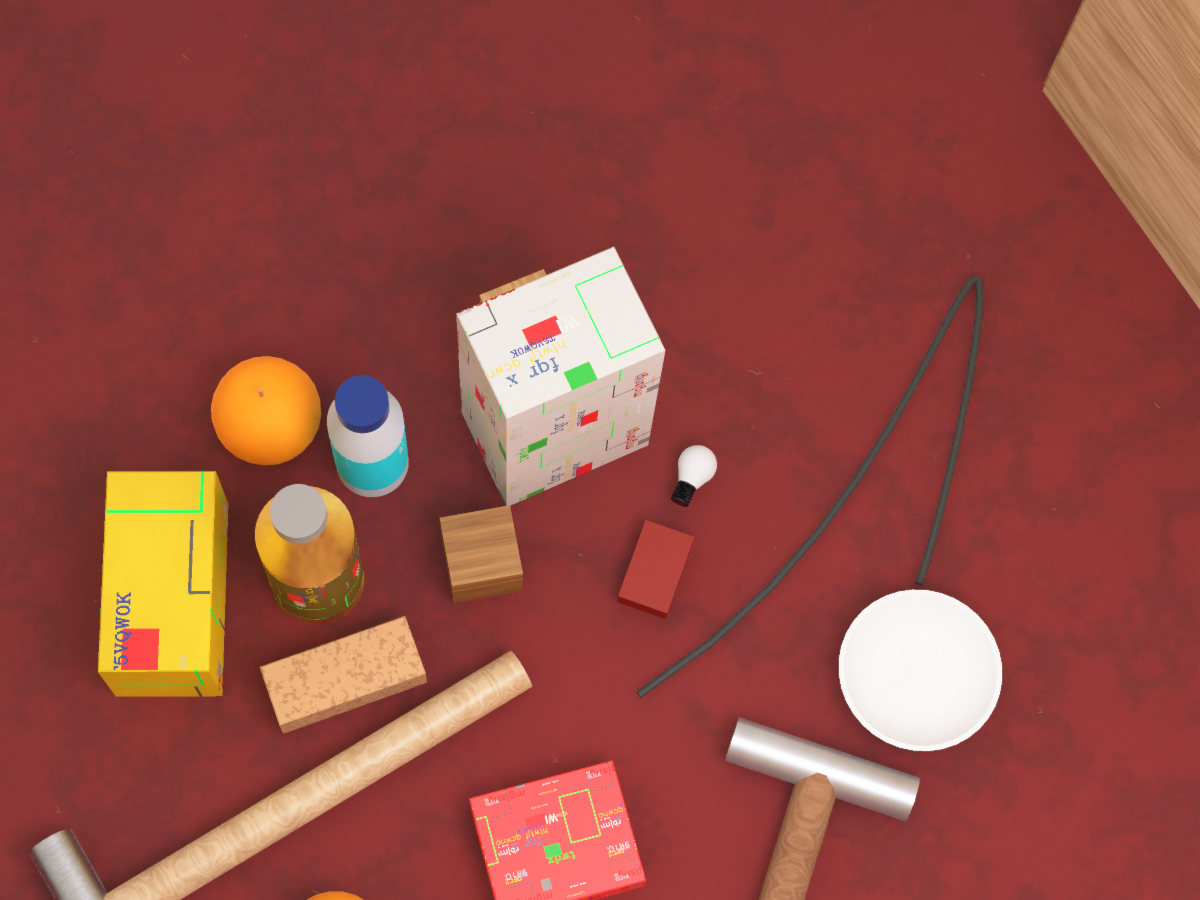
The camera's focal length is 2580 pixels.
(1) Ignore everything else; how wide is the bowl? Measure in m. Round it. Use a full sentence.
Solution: The bowl measures 0.1m across.
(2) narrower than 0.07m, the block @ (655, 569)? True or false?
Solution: True.
